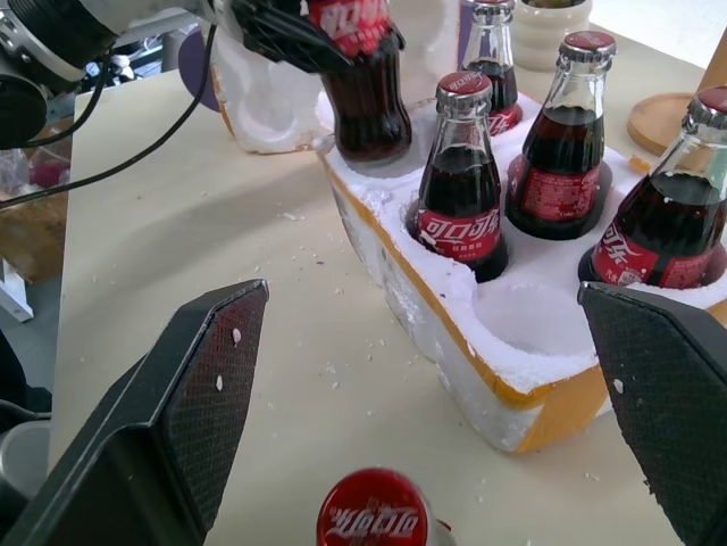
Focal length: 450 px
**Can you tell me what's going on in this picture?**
A robot arm holds a cola bottle over a white foam holder with other bottles in it, while the jaws of another gripper frame a red-topped object on the table below.

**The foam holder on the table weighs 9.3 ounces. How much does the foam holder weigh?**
9.3 ounces

**Quick one: the surface at 678,427 or the open well at 523,320, which is farther out from the camera?**
open well at 523,320

**how far the surface at 517,433 from the open well at 523,320
I need it in cm. Number only.**
6.2

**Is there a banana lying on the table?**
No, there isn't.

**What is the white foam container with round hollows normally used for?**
Holding and protecting bottles

**How far back from the lens is the surface at 491,304 (cm)? Number only.**
26.1

